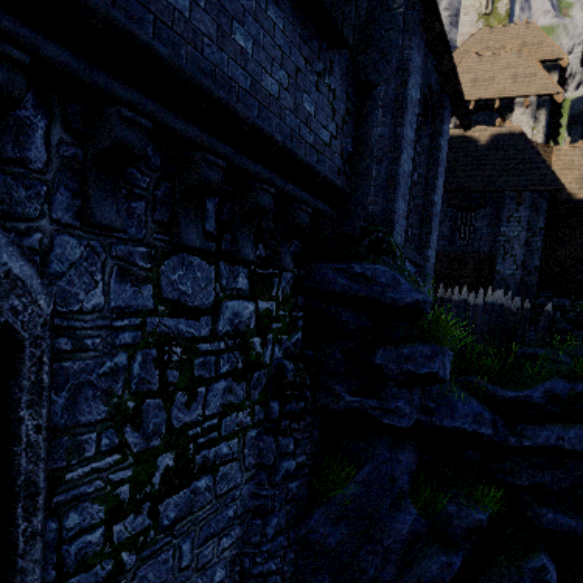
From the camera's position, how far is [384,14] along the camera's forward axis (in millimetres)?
7603

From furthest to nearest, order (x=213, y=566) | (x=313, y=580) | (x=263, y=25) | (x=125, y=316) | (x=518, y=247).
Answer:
(x=518, y=247)
(x=313, y=580)
(x=213, y=566)
(x=263, y=25)
(x=125, y=316)

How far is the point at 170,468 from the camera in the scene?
16.0 feet

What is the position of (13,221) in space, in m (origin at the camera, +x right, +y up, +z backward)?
(-1.80, 0.42, -3.40)

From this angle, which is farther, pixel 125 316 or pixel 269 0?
pixel 269 0

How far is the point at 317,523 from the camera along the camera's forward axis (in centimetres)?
760

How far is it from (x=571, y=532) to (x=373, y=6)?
12175 mm

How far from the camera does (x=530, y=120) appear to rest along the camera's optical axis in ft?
83.2

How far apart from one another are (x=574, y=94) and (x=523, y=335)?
2874 inches

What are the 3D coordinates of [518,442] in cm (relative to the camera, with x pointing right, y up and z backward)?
(535, -358, -1111)

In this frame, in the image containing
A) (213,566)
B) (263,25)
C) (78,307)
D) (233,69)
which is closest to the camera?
(78,307)

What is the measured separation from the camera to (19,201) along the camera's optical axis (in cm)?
343

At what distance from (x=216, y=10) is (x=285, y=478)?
5619 mm

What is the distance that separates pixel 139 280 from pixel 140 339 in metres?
0.52

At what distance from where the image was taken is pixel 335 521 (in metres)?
7.86

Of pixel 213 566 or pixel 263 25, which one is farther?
pixel 213 566

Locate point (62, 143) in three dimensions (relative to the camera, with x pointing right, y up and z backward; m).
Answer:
(-1.59, 1.00, -3.72)

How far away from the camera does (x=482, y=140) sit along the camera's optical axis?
2181 cm

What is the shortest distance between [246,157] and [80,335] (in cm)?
248

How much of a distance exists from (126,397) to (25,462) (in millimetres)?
1091

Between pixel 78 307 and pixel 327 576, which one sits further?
pixel 327 576

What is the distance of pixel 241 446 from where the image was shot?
6093 mm

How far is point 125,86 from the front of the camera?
3800mm
